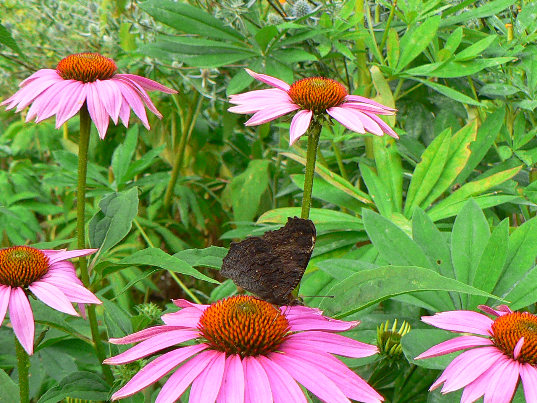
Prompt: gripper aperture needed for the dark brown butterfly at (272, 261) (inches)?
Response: 1.3 inches

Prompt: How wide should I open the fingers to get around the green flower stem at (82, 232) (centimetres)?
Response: 0.4 centimetres

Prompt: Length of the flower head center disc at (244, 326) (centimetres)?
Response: 3.2 centimetres

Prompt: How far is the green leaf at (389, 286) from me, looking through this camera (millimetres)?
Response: 356 millimetres

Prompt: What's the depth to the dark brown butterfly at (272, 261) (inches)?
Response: 14.8 inches

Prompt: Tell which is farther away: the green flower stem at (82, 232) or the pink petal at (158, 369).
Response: The green flower stem

